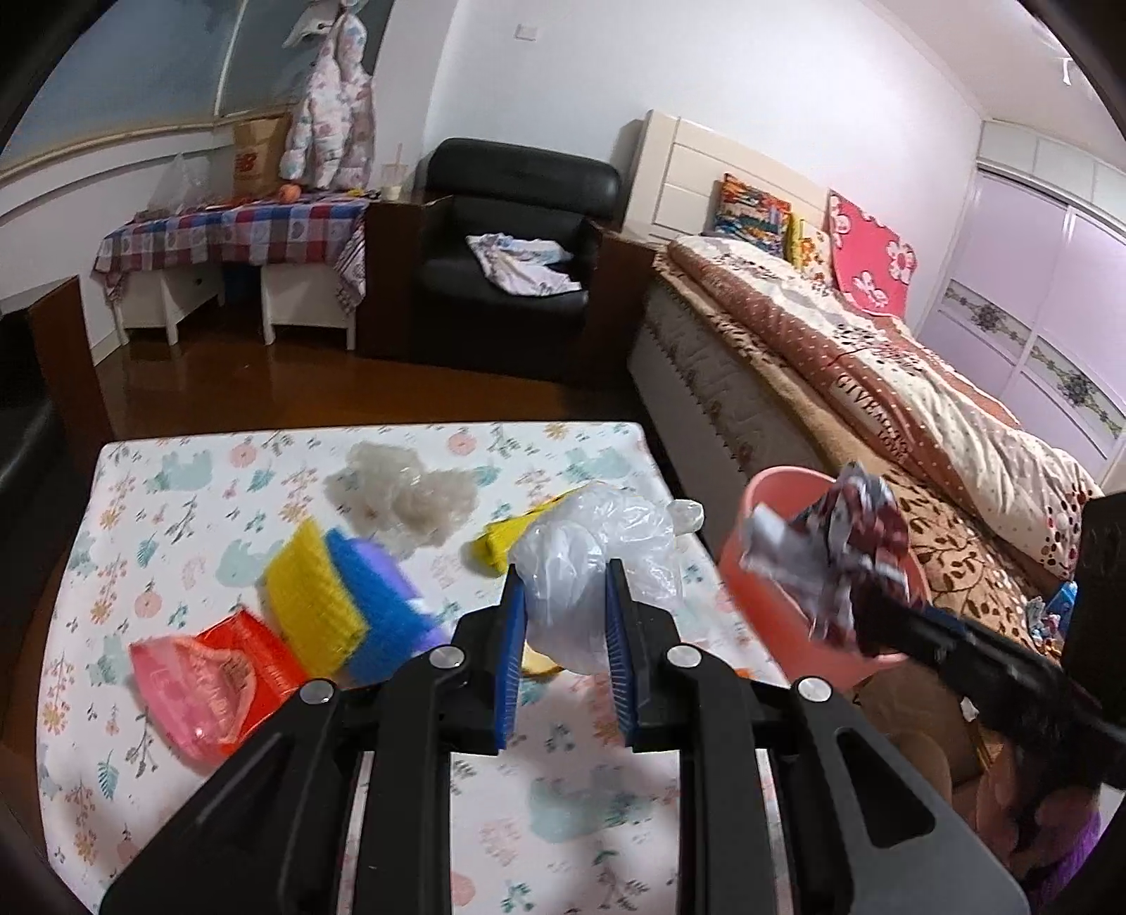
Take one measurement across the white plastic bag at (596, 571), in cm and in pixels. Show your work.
True size ≈ 5.7 cm
Edges: (571, 670), (618, 489)
Size in the image = sqrt((618 - 571)^2 + (670 - 489)^2) = 187 px
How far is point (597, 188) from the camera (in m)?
1.512
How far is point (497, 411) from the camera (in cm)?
127.7
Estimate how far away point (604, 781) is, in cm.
17.8
